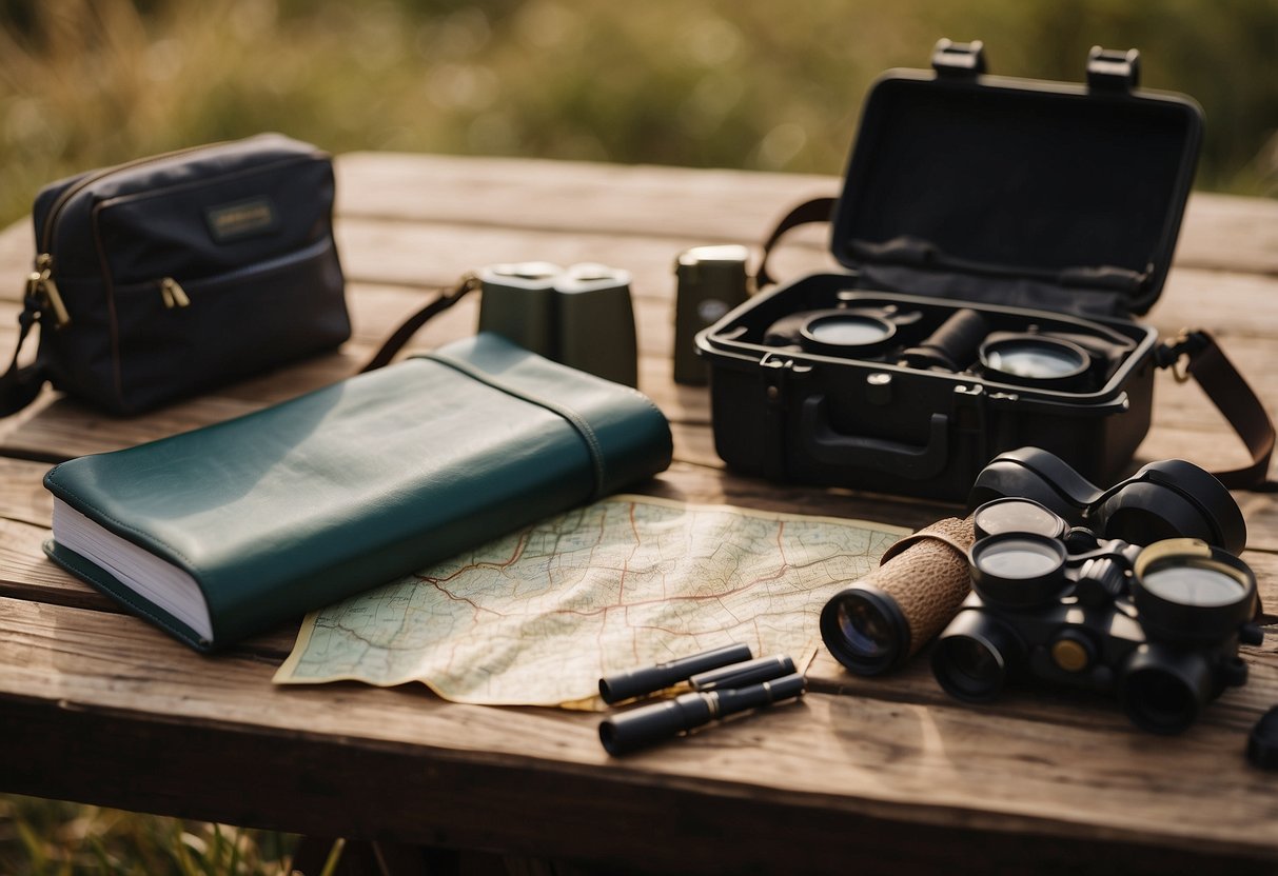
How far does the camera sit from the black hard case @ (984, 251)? 119.1 cm
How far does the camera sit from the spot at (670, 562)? 94.8 cm
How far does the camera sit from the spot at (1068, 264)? 115.9 cm
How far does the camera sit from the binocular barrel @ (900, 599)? 83.6 cm
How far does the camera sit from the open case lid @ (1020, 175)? 118.3 cm
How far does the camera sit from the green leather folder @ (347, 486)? 93.2 cm
